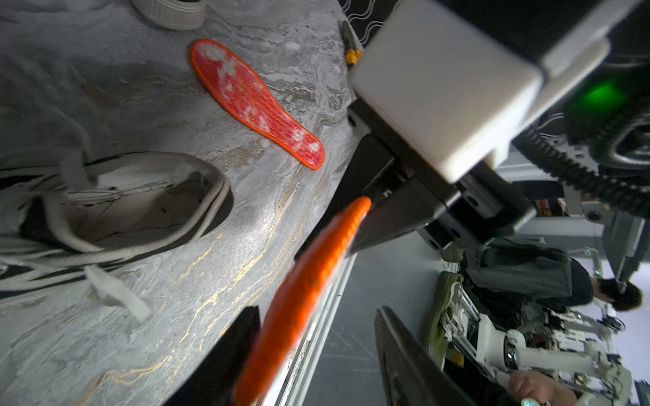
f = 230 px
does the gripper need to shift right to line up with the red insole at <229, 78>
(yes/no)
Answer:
No
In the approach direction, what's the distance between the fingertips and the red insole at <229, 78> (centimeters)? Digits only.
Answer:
27.6
